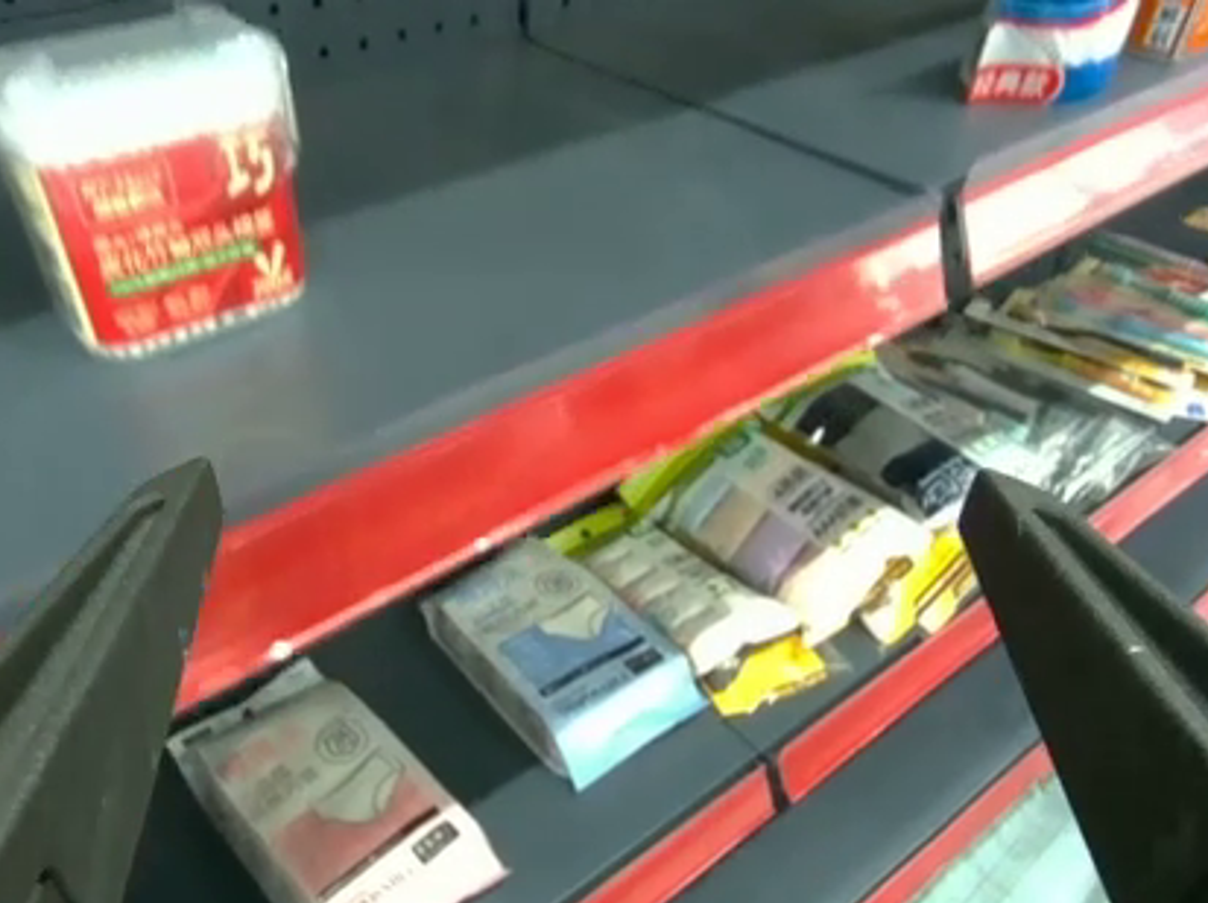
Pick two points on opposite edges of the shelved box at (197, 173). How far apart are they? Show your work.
Physical size ≈ 8.9 cm
Edge pixels: (18, 209), (297, 154)
Size in the image = √((297 − 18)² + (209 − 154)²) = 284 px
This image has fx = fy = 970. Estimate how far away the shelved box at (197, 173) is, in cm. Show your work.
Depth = focal length × physical size ÷ size in the image = 970 × 8.9 ÷ 284 = 30.4 cm
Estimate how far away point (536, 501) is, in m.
0.328
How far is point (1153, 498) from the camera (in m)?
0.938
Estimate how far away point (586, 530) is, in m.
0.887
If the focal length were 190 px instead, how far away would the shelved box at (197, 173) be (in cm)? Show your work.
Depth = focal length × physical size ÷ size in the image = 190 × 8.9 ÷ 284 = 6.0 cm
